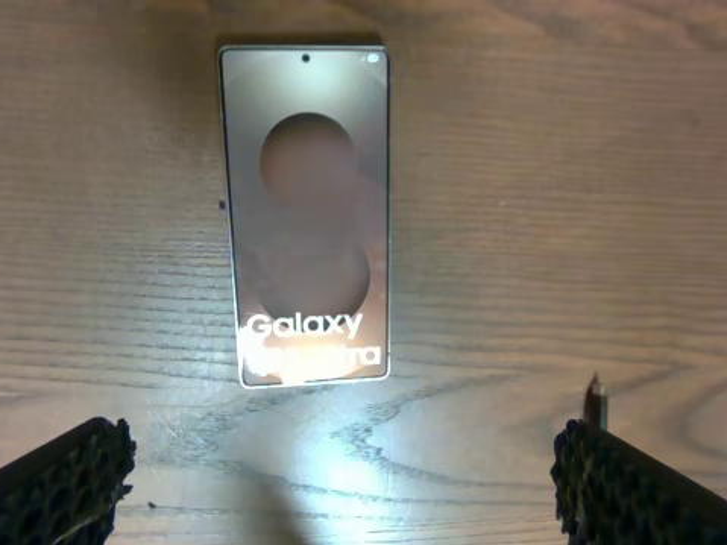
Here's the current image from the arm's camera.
Estimate the camera's range to the phone at column 307, row 214.
Answer:
The depth is 235 mm.
Where along the depth axis is the point at column 495, row 396, counting from the camera?
Answer:
Somewhere near 290 mm.
Quick one: the point at column 507, row 453 or the point at column 325, row 164, which is farther out from the camera?
Answer:
The point at column 507, row 453 is further away.
